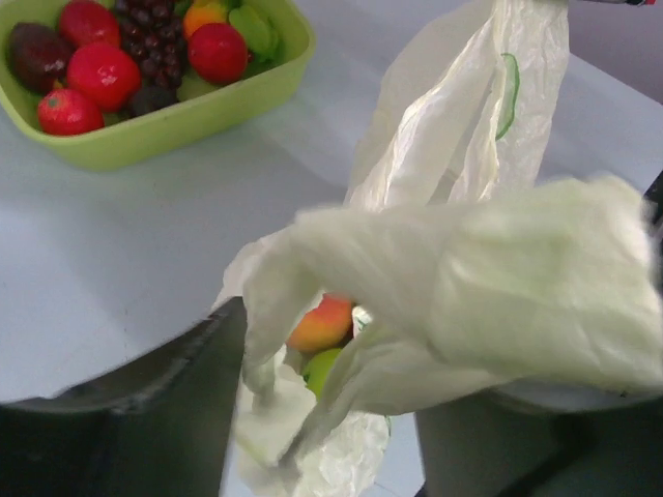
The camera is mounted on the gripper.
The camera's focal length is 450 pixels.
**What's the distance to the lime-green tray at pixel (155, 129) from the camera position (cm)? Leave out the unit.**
48

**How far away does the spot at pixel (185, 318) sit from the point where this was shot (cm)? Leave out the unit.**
44

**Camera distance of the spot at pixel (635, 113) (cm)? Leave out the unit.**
64

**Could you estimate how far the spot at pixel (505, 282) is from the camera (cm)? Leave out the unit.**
8

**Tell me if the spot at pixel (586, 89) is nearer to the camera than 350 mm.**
No

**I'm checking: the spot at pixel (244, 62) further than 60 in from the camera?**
No

